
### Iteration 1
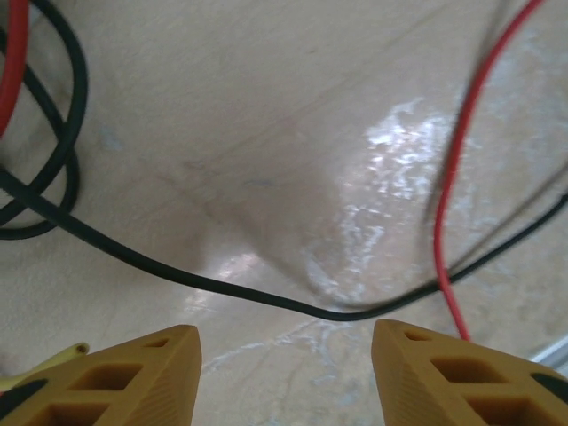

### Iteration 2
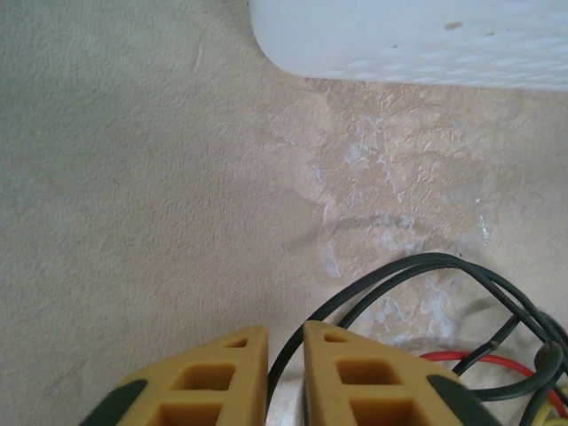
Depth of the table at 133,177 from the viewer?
I'd estimate 99 mm.
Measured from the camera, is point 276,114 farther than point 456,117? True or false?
False
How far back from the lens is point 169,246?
About 102 mm.
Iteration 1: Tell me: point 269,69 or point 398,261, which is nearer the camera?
Point 269,69 is in front.
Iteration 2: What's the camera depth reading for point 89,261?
Estimated at 95 mm.
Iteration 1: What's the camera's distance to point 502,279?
Its depth is about 135 mm.
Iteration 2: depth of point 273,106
Around 114 mm.
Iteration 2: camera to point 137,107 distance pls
That's 101 mm.
